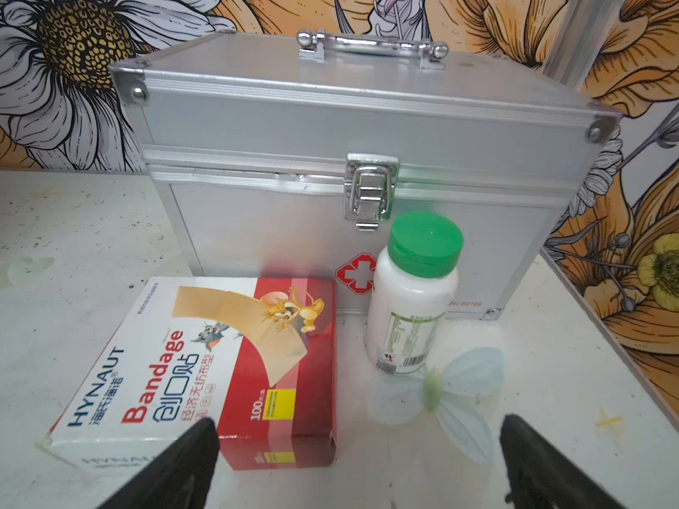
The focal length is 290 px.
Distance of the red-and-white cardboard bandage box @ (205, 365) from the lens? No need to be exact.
roughly 161 mm
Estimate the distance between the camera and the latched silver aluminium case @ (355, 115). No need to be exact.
roughly 147 mm
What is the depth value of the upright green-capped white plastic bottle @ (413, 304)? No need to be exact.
roughly 155 mm
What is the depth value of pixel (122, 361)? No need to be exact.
roughly 162 mm
